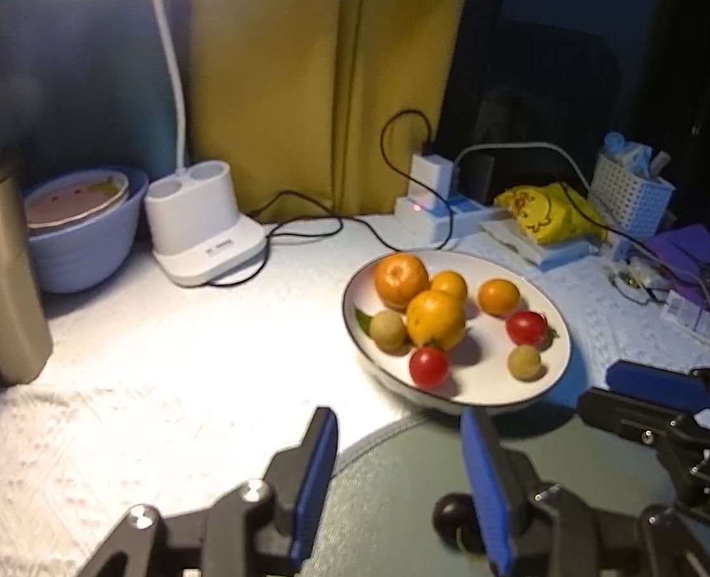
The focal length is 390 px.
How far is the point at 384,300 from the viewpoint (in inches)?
11.98

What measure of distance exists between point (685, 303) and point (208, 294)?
0.51 metres

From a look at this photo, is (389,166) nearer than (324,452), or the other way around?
(324,452)

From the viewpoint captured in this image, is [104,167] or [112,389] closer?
[112,389]

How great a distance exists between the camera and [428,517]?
17.6 centimetres

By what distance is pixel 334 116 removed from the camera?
0.38 metres

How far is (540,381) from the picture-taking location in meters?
0.24

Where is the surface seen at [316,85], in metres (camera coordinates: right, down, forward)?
(-0.041, -0.194, 0.333)

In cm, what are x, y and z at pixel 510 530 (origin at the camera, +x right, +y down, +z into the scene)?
(3.0, 4.7, 6.0)

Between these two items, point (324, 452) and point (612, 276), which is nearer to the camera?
point (324, 452)

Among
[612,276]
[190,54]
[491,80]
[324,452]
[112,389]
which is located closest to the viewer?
[324,452]

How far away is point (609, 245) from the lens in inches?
17.09

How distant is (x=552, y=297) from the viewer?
35.5 centimetres

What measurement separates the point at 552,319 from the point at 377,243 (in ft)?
0.66

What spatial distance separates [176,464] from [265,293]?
0.17m

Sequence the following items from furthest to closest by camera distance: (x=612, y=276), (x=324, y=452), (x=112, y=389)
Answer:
(x=612, y=276), (x=112, y=389), (x=324, y=452)

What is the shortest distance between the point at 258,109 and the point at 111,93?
5.92 inches

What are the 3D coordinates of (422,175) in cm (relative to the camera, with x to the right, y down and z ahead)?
(7.4, -12.9, 42.3)

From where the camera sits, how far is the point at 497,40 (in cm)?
42.1

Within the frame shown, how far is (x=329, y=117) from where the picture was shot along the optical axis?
1.194 feet

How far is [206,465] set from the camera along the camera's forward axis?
193 millimetres

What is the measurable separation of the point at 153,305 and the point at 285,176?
19.8cm

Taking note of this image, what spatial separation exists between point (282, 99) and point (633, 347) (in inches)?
16.36
